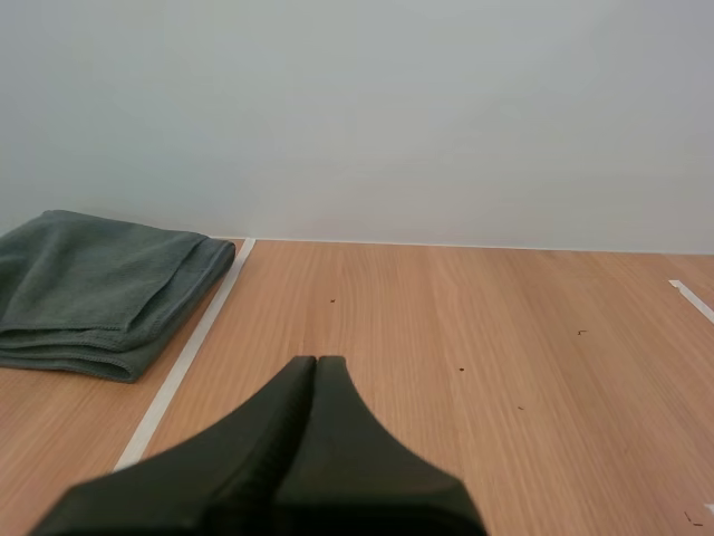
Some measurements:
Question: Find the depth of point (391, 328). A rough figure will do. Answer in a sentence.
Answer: The range from the camera to point (391, 328) is 36 centimetres.

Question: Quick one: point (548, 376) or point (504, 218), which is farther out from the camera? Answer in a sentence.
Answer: Between point (504, 218) and point (548, 376), the one lying at greater depth is point (504, 218).

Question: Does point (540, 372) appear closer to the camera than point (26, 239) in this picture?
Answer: yes

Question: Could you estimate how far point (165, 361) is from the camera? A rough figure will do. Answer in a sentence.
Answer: By my estimate, point (165, 361) is 33 centimetres from the camera.

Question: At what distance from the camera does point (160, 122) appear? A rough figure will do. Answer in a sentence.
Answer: In camera coordinates, point (160, 122) has a depth of 43 centimetres.

